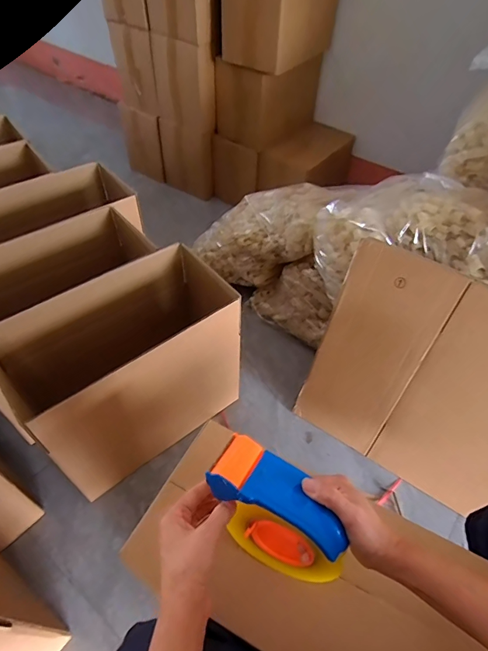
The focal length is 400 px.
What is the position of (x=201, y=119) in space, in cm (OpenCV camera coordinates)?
(-14.5, -70.1, 143.6)

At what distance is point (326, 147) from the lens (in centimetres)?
158.4

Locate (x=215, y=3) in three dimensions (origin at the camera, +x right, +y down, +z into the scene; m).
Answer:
(-0.081, -0.901, 1.204)

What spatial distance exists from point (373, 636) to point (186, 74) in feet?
4.962

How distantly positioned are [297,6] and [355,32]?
707 mm

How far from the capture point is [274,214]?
99.9cm

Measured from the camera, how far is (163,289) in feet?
3.056

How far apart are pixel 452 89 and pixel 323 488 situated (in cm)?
165.2

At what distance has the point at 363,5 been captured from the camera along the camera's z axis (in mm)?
1601

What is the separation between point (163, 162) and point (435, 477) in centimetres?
145.5

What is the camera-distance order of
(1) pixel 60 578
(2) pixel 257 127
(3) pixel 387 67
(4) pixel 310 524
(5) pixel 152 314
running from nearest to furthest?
(4) pixel 310 524, (1) pixel 60 578, (5) pixel 152 314, (2) pixel 257 127, (3) pixel 387 67

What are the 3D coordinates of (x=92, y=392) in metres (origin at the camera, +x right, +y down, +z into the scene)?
(-0.245, 0.111, 0.635)

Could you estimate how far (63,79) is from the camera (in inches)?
88.37

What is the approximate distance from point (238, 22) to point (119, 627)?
151.7cm

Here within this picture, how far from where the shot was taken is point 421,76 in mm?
1566

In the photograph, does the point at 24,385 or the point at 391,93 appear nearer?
the point at 24,385

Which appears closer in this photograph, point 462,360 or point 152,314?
point 462,360

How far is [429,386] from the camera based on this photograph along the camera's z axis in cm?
79.5

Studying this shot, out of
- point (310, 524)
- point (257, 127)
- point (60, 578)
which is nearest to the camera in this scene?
point (310, 524)

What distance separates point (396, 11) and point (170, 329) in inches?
55.55

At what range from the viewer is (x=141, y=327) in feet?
3.170

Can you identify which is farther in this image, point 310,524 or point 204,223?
point 204,223

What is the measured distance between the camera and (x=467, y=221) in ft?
2.408
